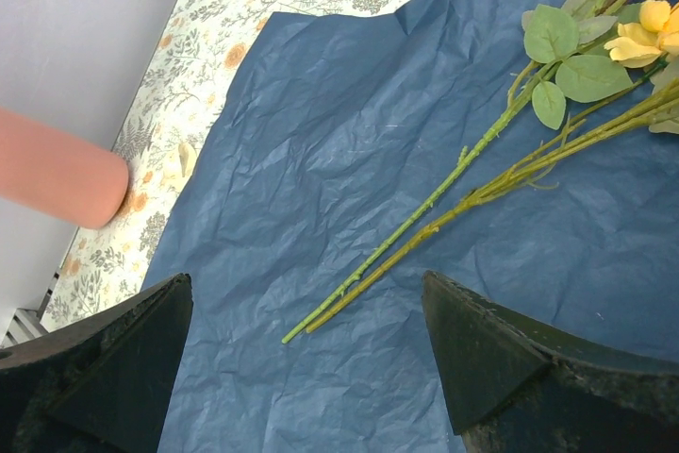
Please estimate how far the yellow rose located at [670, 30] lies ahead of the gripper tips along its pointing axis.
15.1 cm.
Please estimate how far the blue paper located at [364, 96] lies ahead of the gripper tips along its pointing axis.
25.1 cm.
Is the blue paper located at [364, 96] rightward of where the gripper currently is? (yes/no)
Yes.
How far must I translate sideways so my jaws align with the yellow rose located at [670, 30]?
20.5 cm right.
